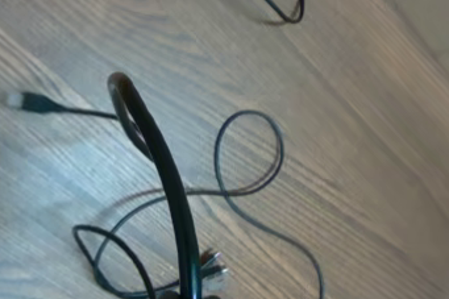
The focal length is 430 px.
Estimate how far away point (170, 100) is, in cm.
44.7
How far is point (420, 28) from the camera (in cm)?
59.5
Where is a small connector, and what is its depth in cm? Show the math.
Position in the image: (25, 102)
Edges: (3, 97), (65, 108)
Span in pixels = sqrt((65 - 3)**2 + (108 - 97)**2) = 63 px
Physical span ~ 5.4 cm
Depth = focal length * physical span / span in pixels = 430 * 5.4 / 63 = 36.9 cm
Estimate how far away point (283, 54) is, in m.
0.507
